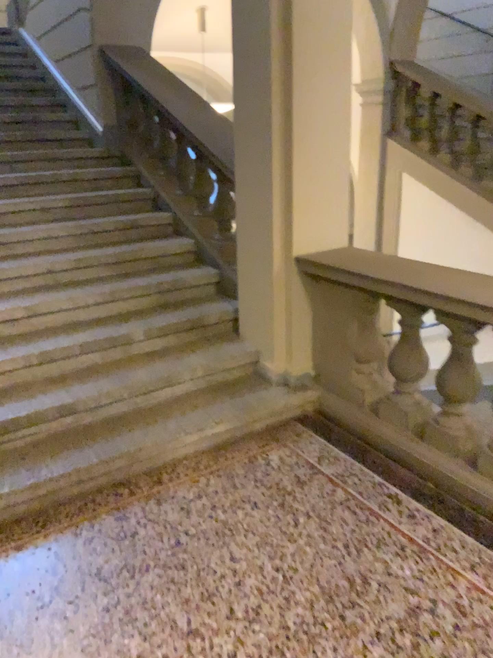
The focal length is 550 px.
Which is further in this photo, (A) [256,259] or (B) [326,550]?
(A) [256,259]

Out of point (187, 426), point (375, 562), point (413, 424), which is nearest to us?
point (375, 562)

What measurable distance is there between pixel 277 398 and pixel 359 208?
1.09 metres

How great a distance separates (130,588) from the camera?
189cm

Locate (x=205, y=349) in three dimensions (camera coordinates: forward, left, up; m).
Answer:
(3.15, 0.23, -0.16)

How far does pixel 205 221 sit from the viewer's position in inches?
152

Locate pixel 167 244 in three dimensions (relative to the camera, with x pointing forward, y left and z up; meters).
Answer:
(3.78, 0.54, 0.53)

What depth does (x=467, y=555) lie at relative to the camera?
6.55 ft

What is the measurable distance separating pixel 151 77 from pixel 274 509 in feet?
10.9

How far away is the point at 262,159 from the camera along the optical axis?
2.76 m

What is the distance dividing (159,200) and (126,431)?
217 cm

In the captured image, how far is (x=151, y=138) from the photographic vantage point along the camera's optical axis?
14.9 ft

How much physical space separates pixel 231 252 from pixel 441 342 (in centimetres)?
164

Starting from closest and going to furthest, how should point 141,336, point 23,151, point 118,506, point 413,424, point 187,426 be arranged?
1. point 118,506
2. point 413,424
3. point 187,426
4. point 141,336
5. point 23,151

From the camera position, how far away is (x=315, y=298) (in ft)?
9.22

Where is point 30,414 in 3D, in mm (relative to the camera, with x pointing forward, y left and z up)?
(2551, 992, -425)

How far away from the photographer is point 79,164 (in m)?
4.56

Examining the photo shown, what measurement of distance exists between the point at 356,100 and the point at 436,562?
212 centimetres

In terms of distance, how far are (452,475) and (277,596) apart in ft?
2.96

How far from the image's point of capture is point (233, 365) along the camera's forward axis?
9.94 feet

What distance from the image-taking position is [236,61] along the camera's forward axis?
2682mm

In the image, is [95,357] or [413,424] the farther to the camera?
[95,357]

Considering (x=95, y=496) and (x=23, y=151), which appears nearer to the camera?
(x=95, y=496)
